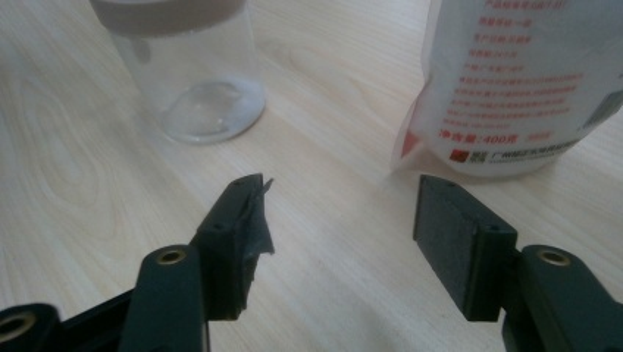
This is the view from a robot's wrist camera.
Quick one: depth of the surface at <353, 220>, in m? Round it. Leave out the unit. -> 0.17
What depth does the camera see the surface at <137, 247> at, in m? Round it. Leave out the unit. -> 0.17
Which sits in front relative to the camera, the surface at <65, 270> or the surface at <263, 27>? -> surface at <65, 270>
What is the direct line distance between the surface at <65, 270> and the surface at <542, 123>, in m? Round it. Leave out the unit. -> 0.25
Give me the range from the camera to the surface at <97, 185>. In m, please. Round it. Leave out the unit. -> 0.20
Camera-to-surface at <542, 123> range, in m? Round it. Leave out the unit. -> 0.15
